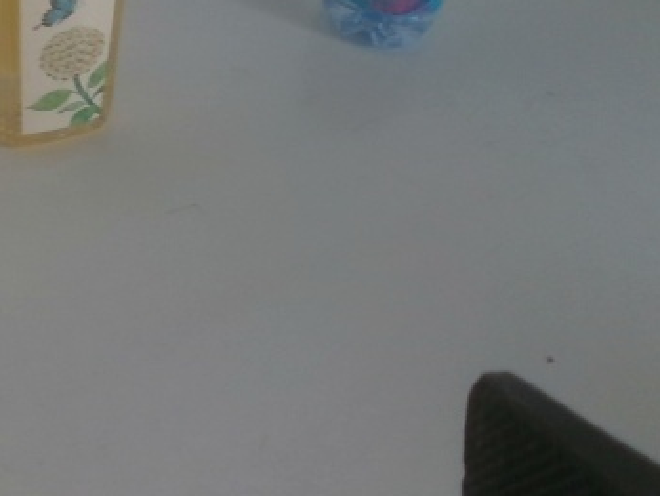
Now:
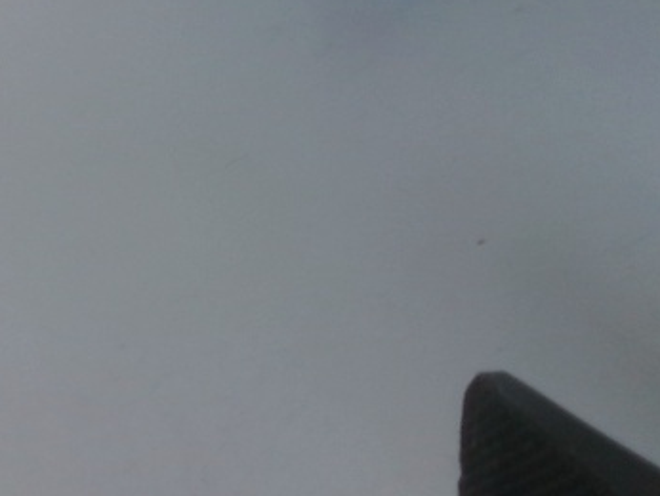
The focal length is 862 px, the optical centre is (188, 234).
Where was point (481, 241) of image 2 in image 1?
[525, 346]
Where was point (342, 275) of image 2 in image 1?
[325, 367]
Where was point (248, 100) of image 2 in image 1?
[202, 138]
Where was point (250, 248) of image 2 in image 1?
[189, 315]
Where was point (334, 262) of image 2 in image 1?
[314, 348]
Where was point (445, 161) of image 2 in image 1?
[465, 242]
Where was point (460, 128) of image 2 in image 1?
[482, 208]
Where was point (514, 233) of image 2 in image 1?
[569, 342]
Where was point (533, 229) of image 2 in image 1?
[594, 341]
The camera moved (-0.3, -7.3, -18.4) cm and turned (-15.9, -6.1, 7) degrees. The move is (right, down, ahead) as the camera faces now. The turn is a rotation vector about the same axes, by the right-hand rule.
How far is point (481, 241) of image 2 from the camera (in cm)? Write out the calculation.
Match in image 1: (525, 346)
Lens distortion: small
Corrected for the turn = (525, 346) rotated by (15.9, 6.1, -7) degrees = (637, 55)
Disparity in y = 55 - 241 = -186 px
Pixels from centre = 55 - 234 = -179 px
Depth = (focal length * move down - pixels from centre * move ahead) / disparity = (862 * (-7.3) - (-179) * (-18.4)) / (-186) = (-6292.6 - 3293.6) / (-186) = -9586.2 / (-186) = 51.5 cm
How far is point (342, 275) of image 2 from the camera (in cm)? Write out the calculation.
Match in image 1: (325, 367)
Lens distortion: small
Corrected for the turn = (325, 367) rotated by (15.9, 6.1, -7) degrees = (422, 103)
Disparity in y = 103 - 275 = -172 px
Pixels from centre = 103 - 234 = -131 px
Depth = (focal length * move down - pixels from centre * move ahead) / disparity = (862 * (-7.3) - (-131) * (-18.4)) / (-172) = (-6292.6 - 2410.4) / (-172) = -8703 / (-172) = 50.6 cm
